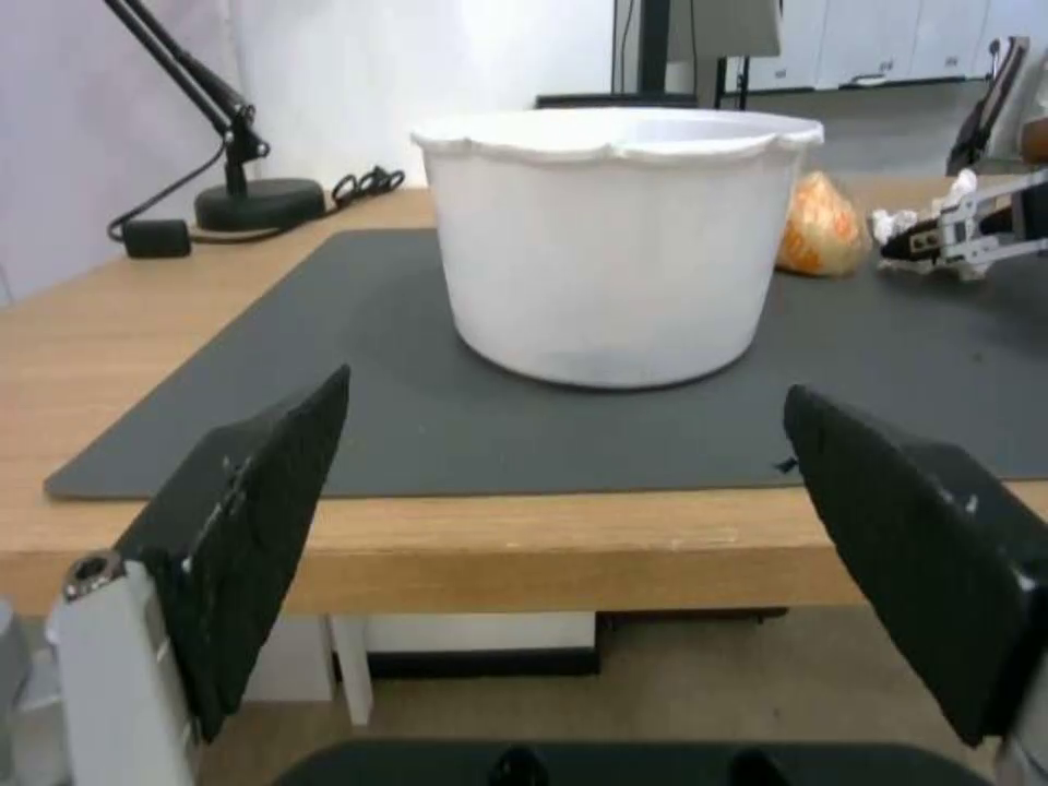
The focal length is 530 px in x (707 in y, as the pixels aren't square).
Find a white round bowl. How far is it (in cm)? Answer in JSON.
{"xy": [610, 242], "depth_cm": 22.3}
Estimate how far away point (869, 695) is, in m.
1.051
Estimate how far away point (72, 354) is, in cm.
31.5
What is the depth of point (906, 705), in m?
1.033
